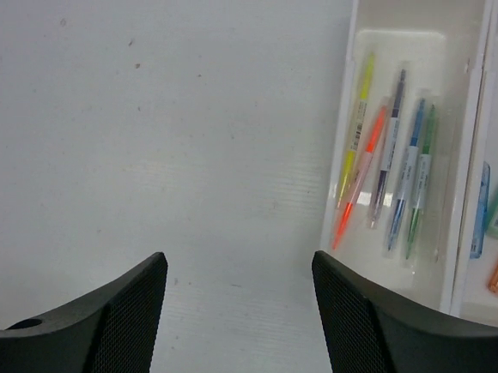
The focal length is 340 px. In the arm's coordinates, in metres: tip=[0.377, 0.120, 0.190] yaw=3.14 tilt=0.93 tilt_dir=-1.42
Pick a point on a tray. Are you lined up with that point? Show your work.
Tray: at (421, 46)
Spot straight below the gripper: (279, 237)
Offset right in the image ≈ 0.131 m
Offset up in the image ≈ 0.173 m
Image right, in the arm's axes = (cos(yaw), sin(yaw)) = (cos(3.14), sin(3.14)) = (-1.000, 0.002)
Image up, in the arm's axes = (-sin(yaw), cos(yaw)) = (-0.002, -1.000)
Move = offset right · image right + offset up · image up = 0.131 · (-1.000, 0.002) + 0.173 · (-0.002, -1.000) = (-0.131, -0.173) m
New position = tip + move = (0.377, 0.120) + (-0.131, -0.173) = (0.246, -0.053) m
Length of the move = √((-0.131)² + (-0.173)²) = 0.217 m
Lined up (within 0.02 m)? 0.217 ≥ 0.02, so no
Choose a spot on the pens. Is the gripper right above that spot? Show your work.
Pens: at (390, 164)
Spot straight below the gripper: (279, 237)
Offset right in the image ≈ 0.101 m
Offset up in the image ≈ 0.066 m
Image right, in the arm's axes = (cos(yaw), sin(yaw)) = (cos(3.14), sin(3.14)) = (-1.000, 0.002)
Image up, in the arm's axes = (-sin(yaw), cos(yaw)) = (-0.002, -1.000)
Move = offset right · image right + offset up · image up = 0.101 · (-1.000, 0.002) + 0.066 · (-0.002, -1.000) = (-0.101, -0.066) m
New position = tip + move = (0.377, 0.120) + (-0.101, -0.066) = (0.276, 0.054) m
Length of the move = √((-0.101)² + (-0.066)²) = 0.121 m
Lined up (within 0.02 m)? 0.121 ≥ 0.02, so no
